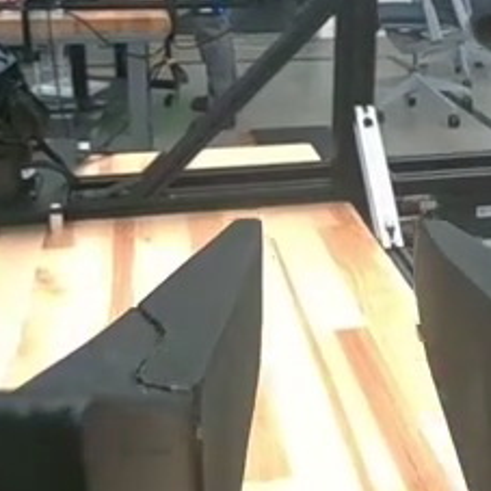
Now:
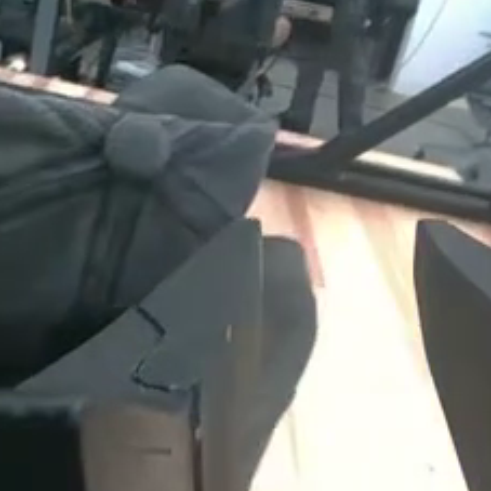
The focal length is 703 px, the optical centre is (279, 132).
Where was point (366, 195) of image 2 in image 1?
[203, 207]
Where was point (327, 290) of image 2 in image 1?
hidden
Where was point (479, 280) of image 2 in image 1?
on the gripper
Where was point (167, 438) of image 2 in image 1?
on the gripper
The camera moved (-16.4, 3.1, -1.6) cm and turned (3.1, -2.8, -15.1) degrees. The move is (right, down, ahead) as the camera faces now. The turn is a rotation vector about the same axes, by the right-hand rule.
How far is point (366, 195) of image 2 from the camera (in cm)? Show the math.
Match in image 1: (203, 207)
Lens distortion: small
Corrected for the turn = (203, 207) rotated by (-3.1, 2.8, 15.1) degrees = (215, 227)
Disparity in x = 215 − 366 = -151 px
Pixels from centre = 215 − 279 = -64 px
Depth = (focal length × move right − pixels from centre × move ahead) ÷ disparity = (703 × (-16.4) − (-64) × (-1.6)) ÷ (-151) = (-11529.2 − 102.4) ÷ (-151) = -11631.6 ÷ (-151) = 77.0 cm
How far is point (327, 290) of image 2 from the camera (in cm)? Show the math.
Match in image 1: hidden, so can't triangulate
Depth by eye ≈ 55.0 cm
